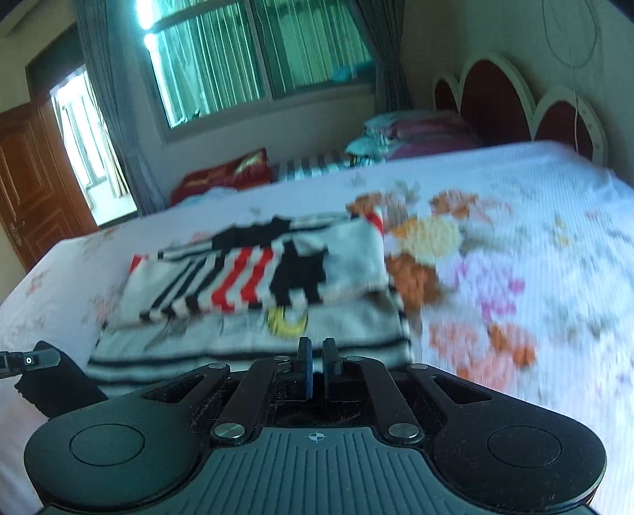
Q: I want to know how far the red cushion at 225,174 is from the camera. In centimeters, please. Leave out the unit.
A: 175.0
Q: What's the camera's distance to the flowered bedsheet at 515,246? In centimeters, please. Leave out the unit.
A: 36.9
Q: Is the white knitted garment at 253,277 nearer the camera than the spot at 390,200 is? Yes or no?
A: Yes.
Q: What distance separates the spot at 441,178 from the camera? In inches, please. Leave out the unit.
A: 23.0
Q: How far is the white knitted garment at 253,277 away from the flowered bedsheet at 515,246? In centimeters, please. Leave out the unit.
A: 39.4
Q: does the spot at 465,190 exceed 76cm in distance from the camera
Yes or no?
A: No.
